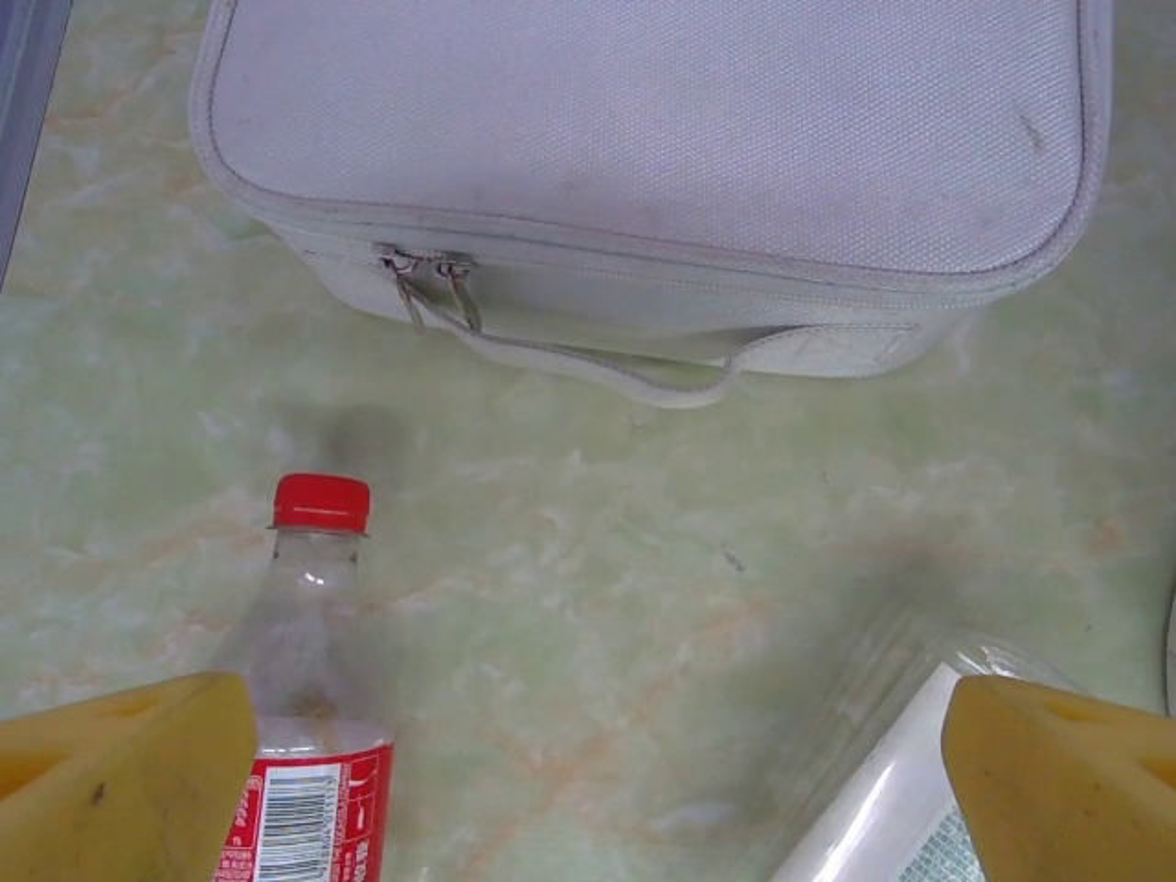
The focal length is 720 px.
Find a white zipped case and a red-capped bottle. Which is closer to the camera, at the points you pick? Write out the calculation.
White zipped case: at (645, 147), depth ~ 19.4 cm
Red-capped bottle: at (313, 701), depth ~ 25.7 cm
Depths: 19.4 < 25.7
Answer: white zipped case
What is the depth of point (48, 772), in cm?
6.4
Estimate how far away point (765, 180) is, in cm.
19.1
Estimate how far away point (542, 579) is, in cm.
26.3
